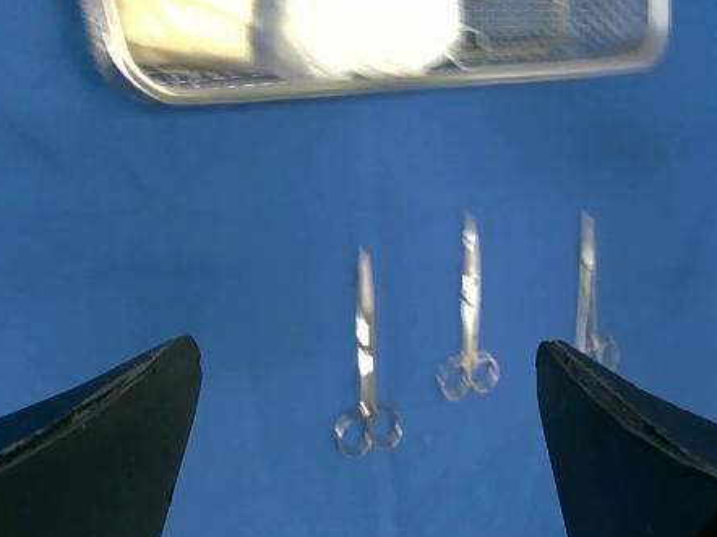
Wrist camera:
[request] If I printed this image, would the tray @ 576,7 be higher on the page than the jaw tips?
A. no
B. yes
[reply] B. yes
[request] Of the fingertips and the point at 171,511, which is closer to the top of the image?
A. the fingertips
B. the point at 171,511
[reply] A. the fingertips
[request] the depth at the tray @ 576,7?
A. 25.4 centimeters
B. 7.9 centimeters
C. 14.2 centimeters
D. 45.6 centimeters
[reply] D. 45.6 centimeters
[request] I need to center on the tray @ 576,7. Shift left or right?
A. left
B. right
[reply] B. right
